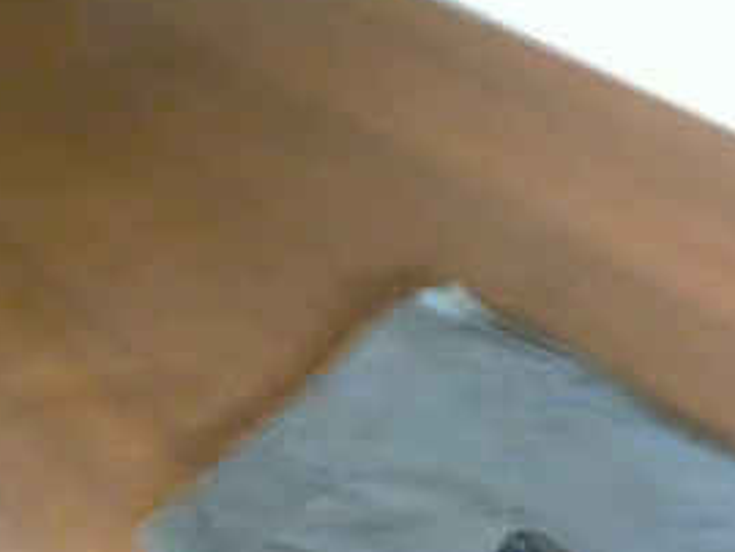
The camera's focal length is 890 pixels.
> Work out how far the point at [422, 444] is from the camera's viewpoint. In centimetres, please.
52.3 cm
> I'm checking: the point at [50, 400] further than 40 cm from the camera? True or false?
True
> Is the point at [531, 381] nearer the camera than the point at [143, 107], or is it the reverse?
The point at [531, 381]
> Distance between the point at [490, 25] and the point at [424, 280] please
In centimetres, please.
23.9 cm
